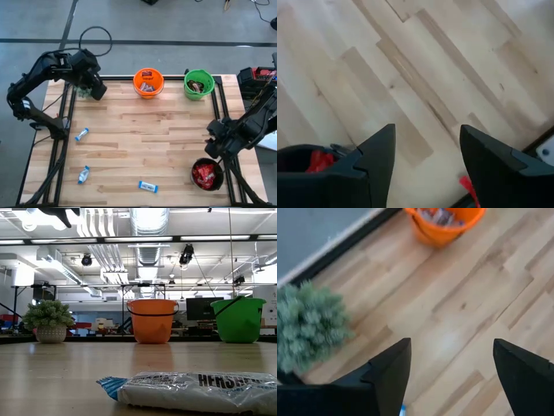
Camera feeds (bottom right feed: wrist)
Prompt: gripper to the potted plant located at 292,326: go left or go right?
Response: Left, no doubt.

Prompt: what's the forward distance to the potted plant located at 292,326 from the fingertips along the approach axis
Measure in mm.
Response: Roughly 153mm.

